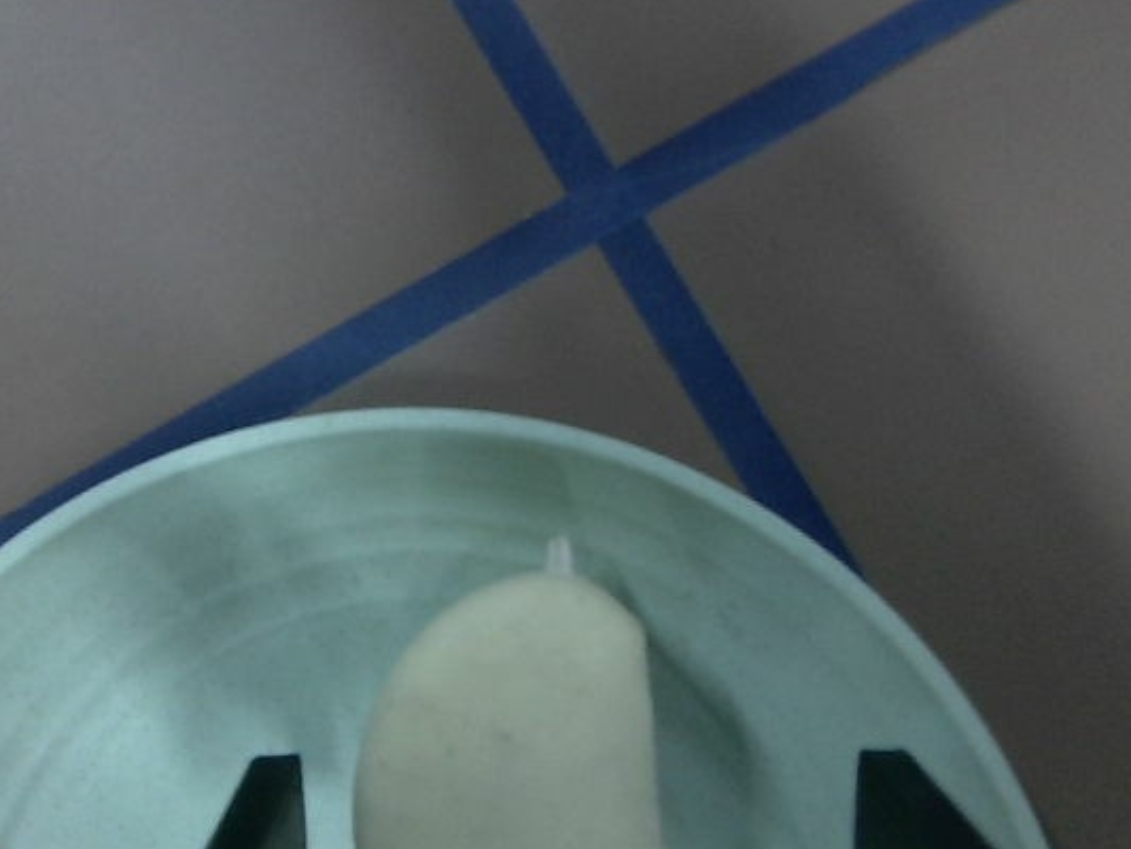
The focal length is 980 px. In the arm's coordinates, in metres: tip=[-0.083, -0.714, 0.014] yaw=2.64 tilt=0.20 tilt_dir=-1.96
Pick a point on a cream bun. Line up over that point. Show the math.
Cream bun: at (514, 756)
Going straight down, the gripper lands at: (574, 782)
Offset right in the image ≈ -0.008 m
Offset up in the image ≈ 0.011 m
Image right, in the arm's axes = (cos(yaw), sin(yaw)) = (cos(2.64), sin(2.64)) = (-0.877, 0.481)
Image up, in the arm's axes = (-sin(yaw), cos(yaw)) = (-0.481, -0.877)
Move = offset right · image right + offset up · image up = -0.008 · (-0.877, 0.481) + 0.011 · (-0.481, -0.877) = (0.002, -0.013) m
New position = tip + move = (-0.083, -0.714) + (0.002, -0.013) = (-0.081, -0.727) m
Distance to move = √(0.002² + (-0.013)²) = 0.013 m
Lined up to begin with (within 0.02 m)? 0.013 < 0.02, so yes
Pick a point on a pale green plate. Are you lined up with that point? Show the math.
Pale green plate: at (68, 703)
Going straight down, the gripper lands at: (574, 782)
Offset right in the image ≈ -0.083 m
Offset up in the image ≈ 0.014 m
Image right, in the arm's axes = (cos(yaw), sin(yaw)) = (cos(2.64), sin(2.64)) = (-0.877, 0.481)
Image up, in the arm's axes = (-sin(yaw), cos(yaw)) = (-0.481, -0.877)
Move = offset right · image right + offset up · image up = -0.083 · (-0.877, 0.481) + 0.014 · (-0.481, -0.877) = (0.066, -0.052) m
New position = tip + move = (-0.083, -0.714) + (0.066, -0.052) = (-0.017, -0.766) m
Distance to move = √(0.066² + (-0.052)²) = 0.084 m
Lined up (within 0.02 m)? 0.084 ≥ 0.02, so no
